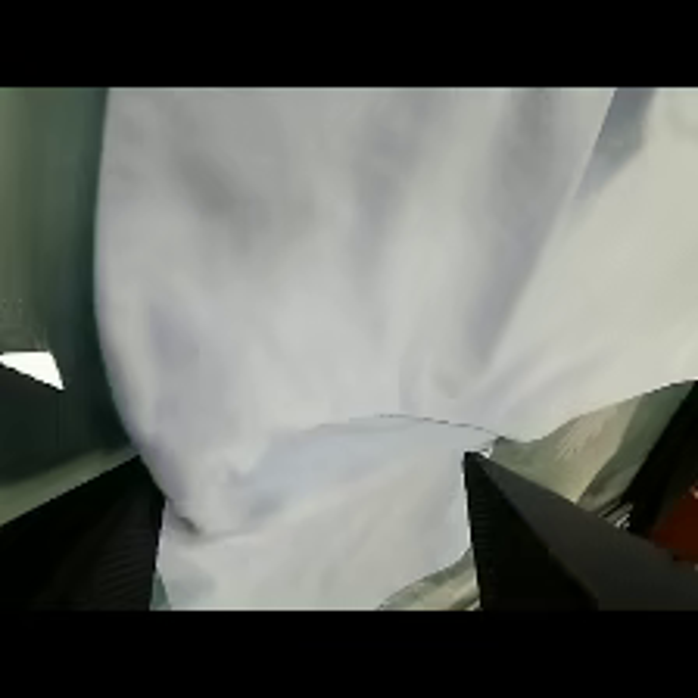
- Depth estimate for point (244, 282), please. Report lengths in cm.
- Roughly 16.9 centimeters from the viewpoint.
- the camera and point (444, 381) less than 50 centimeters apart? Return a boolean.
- true
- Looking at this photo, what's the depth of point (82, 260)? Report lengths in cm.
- Its depth is about 13.6 centimeters.
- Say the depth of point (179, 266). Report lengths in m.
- Looks like 0.152 meters.
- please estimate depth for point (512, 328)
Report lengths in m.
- About 0.288 meters from the camera.
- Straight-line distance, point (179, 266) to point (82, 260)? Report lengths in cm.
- Estimated: 2.2 centimeters.
